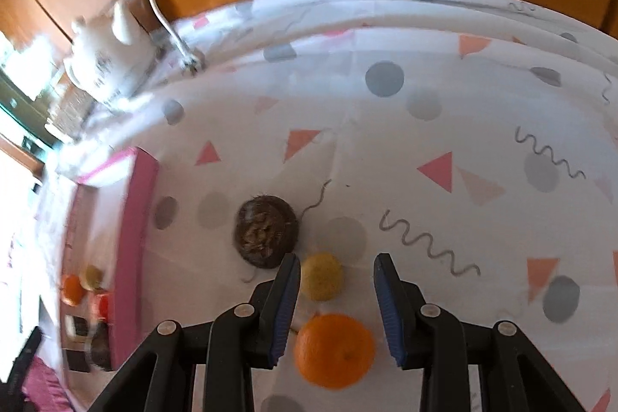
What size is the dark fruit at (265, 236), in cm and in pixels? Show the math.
Physical span ≈ 4.4 cm
Edges: (259, 267), (273, 196)
Apparent span = √((273 - 259)² + (267 - 196)²) = 72 px
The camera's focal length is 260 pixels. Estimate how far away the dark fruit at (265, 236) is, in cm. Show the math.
Depth = focal length · physical span / apparent span = 260 · 4.4 / 72 = 15.9 cm
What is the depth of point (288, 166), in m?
0.186
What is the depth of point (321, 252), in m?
0.157
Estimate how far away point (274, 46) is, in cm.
20.8
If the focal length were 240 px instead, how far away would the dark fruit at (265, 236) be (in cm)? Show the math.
Depth = focal length · physical span / apparent span = 240 · 4.4 / 72 = 14.7 cm
